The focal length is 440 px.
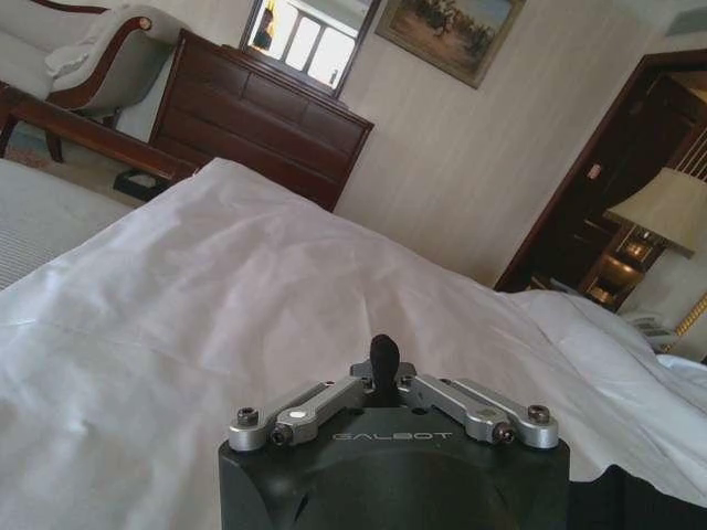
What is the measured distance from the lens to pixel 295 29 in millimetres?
2754

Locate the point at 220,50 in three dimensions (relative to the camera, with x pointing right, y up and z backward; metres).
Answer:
(-0.745, 1.216, -2.380)

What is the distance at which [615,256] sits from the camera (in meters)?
2.222

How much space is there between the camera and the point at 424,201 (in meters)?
3.314

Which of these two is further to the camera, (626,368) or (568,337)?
(568,337)

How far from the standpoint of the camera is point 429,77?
2983 mm

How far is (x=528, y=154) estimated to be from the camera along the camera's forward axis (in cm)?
325.0

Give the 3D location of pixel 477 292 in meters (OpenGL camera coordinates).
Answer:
(0.354, -0.060, -1.271)

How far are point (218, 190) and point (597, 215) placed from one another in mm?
3125

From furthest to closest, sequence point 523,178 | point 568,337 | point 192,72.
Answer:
point 523,178 > point 192,72 > point 568,337

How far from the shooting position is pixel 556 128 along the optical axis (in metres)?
3.195

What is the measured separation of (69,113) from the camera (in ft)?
3.647

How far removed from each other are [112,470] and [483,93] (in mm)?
3262

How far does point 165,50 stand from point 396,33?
1.434m

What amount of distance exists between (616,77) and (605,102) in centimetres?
16.9

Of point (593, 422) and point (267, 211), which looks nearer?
point (593, 422)

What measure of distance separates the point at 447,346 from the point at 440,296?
24.2 cm

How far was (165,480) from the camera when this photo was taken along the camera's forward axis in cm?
31.8

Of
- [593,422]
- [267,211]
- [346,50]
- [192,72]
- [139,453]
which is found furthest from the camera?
[346,50]

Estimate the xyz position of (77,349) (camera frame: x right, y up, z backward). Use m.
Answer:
(-0.256, -0.072, -0.398)

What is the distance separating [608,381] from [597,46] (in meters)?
2.908

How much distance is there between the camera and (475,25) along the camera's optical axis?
287.0 cm

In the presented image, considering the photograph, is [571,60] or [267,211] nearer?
[267,211]
